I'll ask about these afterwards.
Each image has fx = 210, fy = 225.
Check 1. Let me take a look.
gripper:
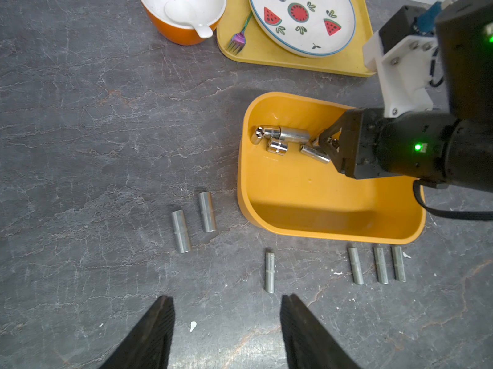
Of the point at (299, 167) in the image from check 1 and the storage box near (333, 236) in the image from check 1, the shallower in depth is the storage box near (333, 236) in the image from check 1.
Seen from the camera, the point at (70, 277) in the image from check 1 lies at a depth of 20.7 cm.
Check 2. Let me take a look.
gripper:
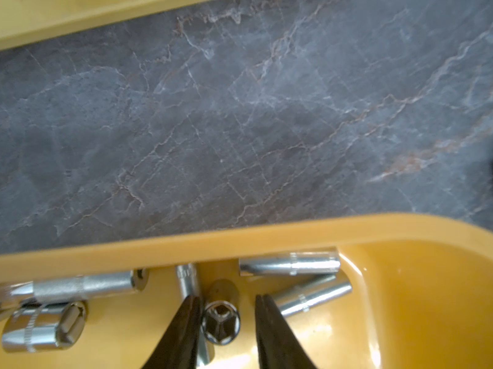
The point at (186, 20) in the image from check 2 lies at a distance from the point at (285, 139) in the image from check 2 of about 8.5 cm.
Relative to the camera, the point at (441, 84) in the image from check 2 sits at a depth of 12.7 cm.
